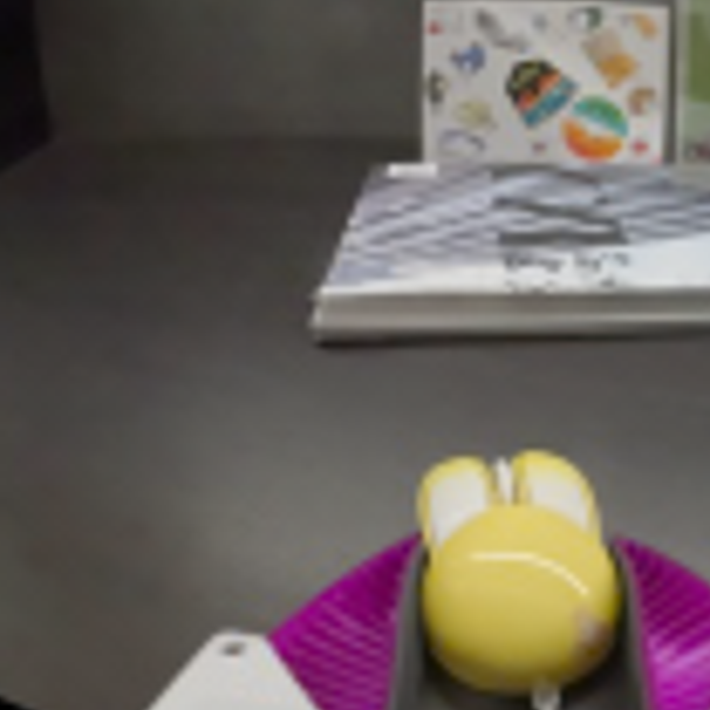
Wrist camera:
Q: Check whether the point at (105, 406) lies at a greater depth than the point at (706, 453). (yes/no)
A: Yes
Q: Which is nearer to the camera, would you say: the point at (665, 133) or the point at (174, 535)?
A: I'd say the point at (174, 535).
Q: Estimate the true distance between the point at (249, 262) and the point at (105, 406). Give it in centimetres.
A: Just about 15.2 cm.
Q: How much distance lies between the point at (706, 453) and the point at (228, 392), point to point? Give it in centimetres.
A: approx 22.8 cm
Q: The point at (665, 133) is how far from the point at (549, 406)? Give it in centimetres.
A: approx 33.7 cm
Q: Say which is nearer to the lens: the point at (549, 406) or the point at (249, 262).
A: Going with the point at (549, 406).
